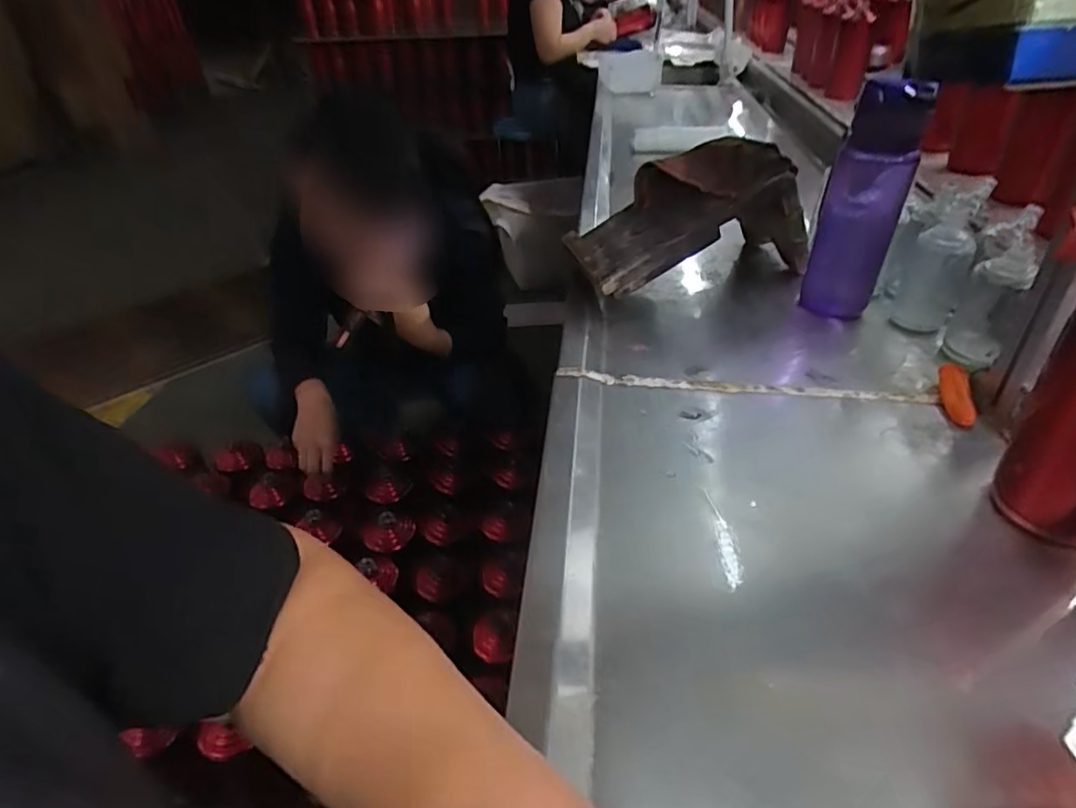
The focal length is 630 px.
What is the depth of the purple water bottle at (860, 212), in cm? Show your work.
Opposite edges: (904, 78), (824, 317)
Actual size ~ 25.1 cm
Size in pixels = sqrt((904 - 824)**2 + (317 - 78)**2) = 252 px
Distance = focal length * actual size / size in pixels = 630 * 25.1 / 252 = 62.8 cm
